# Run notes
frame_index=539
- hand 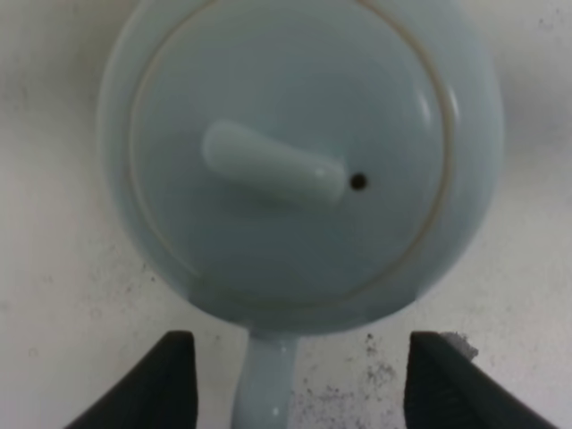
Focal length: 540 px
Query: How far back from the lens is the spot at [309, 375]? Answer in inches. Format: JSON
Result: {"estimate_in": 6.7}
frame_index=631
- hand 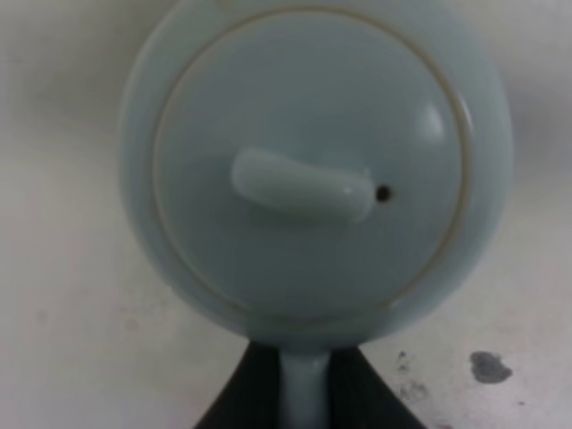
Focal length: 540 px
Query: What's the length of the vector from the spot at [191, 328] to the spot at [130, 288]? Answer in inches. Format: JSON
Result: {"estimate_in": 0.9}
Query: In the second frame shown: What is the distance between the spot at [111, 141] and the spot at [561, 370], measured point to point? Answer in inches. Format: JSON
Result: {"estimate_in": 5.9}
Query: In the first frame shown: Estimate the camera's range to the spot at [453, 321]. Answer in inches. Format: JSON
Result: {"estimate_in": 6.4}
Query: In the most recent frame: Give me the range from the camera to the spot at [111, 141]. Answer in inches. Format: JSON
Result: {"estimate_in": 6.6}
